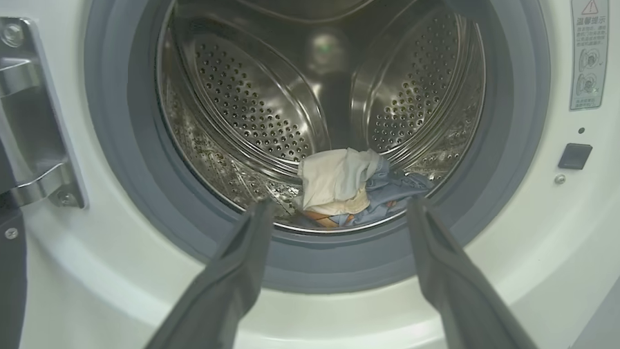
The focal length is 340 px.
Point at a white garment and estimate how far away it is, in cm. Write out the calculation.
Location: (335, 171)
Endpoints: (338, 149), (343, 213)
Size in pixels = sqrt((343 - 338)^2 + (213 - 149)^2) = 64 px
Real size ≈ 8.0 cm
Distance = focal length * real size / size in pixels = 340 * 8.0 / 64 = 42.5 cm
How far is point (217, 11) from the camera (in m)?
0.50
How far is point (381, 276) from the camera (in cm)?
30.9
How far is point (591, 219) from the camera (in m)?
0.28
